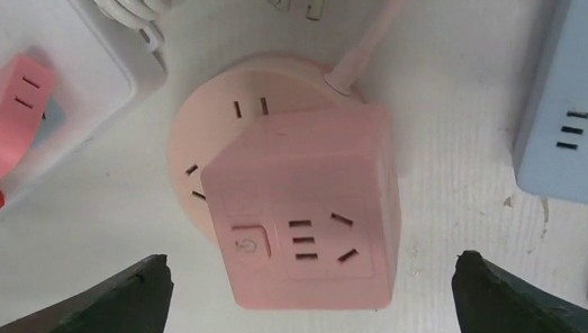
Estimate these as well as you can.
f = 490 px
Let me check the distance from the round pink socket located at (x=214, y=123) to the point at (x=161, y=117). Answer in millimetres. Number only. 53
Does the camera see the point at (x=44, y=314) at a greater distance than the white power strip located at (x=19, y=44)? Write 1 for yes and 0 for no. 0
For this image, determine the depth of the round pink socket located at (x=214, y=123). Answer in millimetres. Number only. 220
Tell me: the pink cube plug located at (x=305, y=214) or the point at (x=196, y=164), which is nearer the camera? pink cube plug located at (x=305, y=214)
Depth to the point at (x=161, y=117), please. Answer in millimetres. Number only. 261
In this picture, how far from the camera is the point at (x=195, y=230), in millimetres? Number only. 284
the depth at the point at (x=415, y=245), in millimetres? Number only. 248
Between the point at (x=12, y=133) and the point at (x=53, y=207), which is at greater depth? point at (x=53, y=207)
